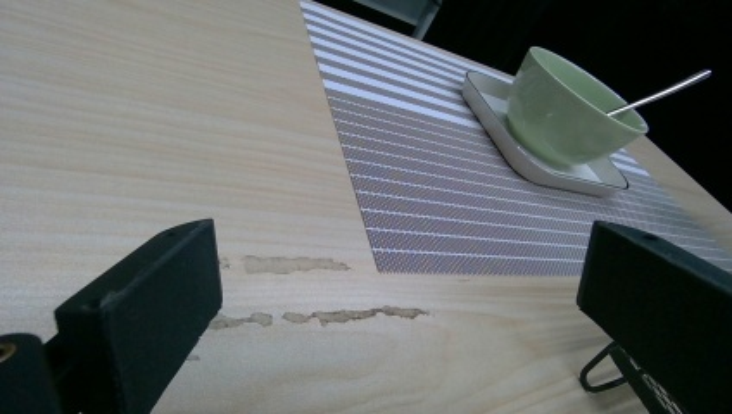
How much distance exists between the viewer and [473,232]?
0.228 metres

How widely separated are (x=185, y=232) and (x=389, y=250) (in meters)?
0.123

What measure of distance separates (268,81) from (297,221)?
0.115 metres

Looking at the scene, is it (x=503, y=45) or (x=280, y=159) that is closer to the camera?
(x=280, y=159)

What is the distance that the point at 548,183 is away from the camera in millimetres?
307

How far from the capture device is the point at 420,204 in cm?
22.4

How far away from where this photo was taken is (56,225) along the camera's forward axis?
12.8 cm

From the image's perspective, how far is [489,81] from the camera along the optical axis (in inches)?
15.28

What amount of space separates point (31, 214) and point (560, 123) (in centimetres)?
32.8

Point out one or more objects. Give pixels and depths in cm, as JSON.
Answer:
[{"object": "bowl", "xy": [565, 107], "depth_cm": 29.1}]

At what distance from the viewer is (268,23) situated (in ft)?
0.985

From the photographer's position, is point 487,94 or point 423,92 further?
point 487,94

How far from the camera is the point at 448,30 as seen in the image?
1.942 metres

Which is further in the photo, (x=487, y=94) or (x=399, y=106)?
(x=487, y=94)

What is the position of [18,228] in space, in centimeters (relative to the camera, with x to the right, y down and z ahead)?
(-11.5, 0.7, 12.2)

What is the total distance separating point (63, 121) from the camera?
0.514ft

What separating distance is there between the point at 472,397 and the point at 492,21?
1.895 m

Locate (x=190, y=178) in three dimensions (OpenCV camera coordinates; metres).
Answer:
(-0.078, -0.013, 0.166)
